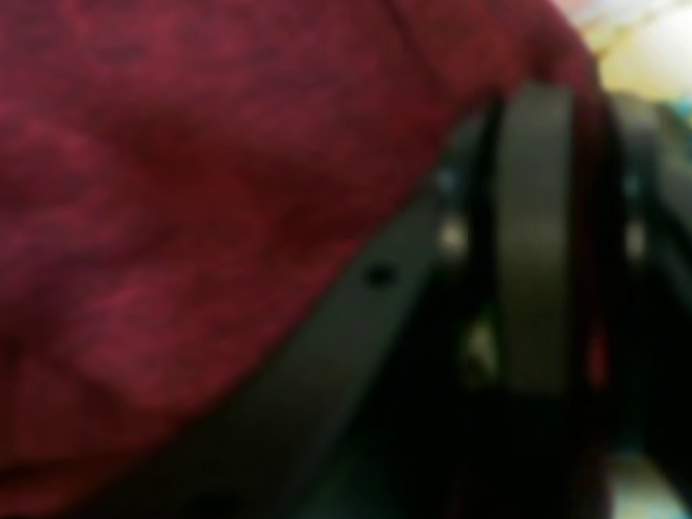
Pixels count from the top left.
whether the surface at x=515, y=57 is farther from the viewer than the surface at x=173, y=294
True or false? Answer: false
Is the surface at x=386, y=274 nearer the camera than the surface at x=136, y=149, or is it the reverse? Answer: the surface at x=386, y=274
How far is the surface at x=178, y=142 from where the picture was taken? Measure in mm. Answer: 118 mm
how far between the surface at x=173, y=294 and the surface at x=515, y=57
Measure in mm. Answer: 55 mm
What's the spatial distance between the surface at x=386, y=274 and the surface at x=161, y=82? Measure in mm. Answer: 46 mm
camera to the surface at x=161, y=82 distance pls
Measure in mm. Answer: 116 mm
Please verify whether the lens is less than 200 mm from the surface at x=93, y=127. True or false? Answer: true
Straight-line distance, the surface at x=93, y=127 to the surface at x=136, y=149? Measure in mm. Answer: 6 mm
